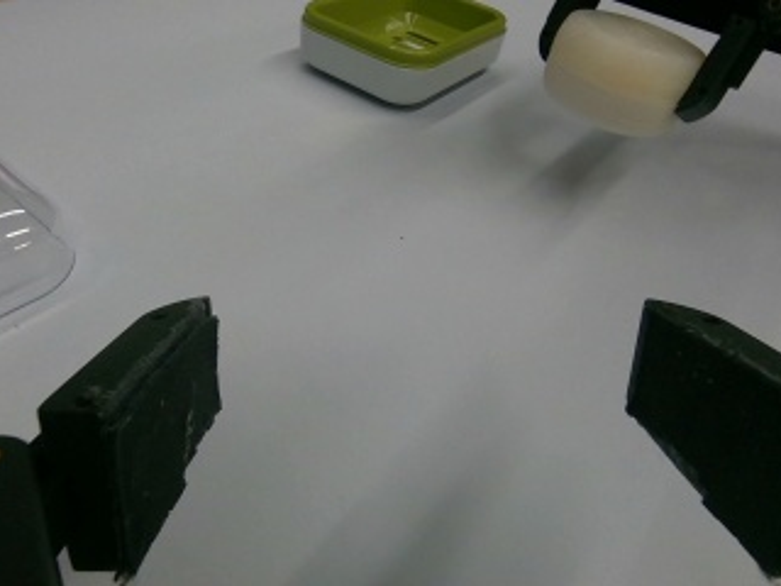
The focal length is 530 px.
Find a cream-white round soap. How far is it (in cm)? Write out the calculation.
Location: (623, 67)
Edge pixels: (554, 38), (676, 99)
Size in the image = √((676 - 554)² + (99 - 38)²) = 136 px
Physical size ≈ 5.8 cm
Depth = focal length × physical size / size in the image = 530 × 5.8 / 136 = 22.6 cm
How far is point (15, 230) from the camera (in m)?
0.203
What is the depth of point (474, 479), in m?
0.166
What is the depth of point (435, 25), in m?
0.371
